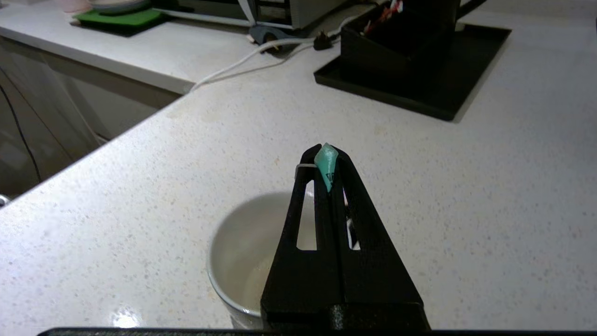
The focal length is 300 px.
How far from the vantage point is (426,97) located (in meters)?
0.468

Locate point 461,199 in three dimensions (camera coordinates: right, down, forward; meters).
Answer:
(0.177, 0.030, 0.333)

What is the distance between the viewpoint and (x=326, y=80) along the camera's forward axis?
0.517 m

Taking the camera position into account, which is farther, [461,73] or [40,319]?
[461,73]

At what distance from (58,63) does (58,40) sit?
152 mm

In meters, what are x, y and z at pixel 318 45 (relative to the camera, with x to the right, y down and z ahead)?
(0.039, -0.264, 0.635)

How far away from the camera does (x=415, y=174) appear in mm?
364

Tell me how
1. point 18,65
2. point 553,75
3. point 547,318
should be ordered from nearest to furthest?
point 547,318 < point 553,75 < point 18,65

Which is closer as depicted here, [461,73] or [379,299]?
[379,299]

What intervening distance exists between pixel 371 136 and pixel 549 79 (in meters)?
0.333

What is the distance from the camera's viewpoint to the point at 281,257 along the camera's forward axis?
0.261ft

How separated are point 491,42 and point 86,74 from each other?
1.053 m

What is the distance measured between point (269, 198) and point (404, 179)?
0.199m

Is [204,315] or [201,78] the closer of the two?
[204,315]

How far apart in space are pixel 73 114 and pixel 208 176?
3.850 feet

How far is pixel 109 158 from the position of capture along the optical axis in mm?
425

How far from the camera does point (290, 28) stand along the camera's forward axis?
2.140 ft

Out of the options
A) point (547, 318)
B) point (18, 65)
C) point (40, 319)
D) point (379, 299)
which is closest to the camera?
point (379, 299)

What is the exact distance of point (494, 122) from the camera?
1.394 feet

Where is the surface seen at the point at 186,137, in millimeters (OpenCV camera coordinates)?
(-168, -50, 449)

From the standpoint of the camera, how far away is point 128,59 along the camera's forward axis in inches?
27.58

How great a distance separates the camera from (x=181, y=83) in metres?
0.606
